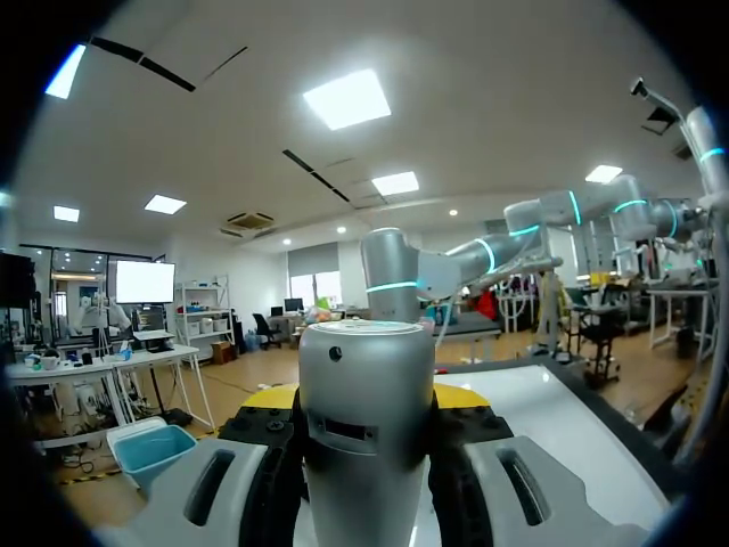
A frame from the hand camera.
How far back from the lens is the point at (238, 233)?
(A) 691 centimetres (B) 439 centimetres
(B)

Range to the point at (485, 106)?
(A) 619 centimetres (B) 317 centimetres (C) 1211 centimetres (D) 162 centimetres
(D)

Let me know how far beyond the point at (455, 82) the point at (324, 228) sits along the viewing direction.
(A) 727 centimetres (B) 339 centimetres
(B)

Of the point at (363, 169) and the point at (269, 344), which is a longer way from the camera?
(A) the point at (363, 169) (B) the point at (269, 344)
(B)

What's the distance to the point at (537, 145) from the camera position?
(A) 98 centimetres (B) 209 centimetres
(B)

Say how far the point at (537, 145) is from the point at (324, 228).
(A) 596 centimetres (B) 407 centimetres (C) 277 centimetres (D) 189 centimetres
(B)

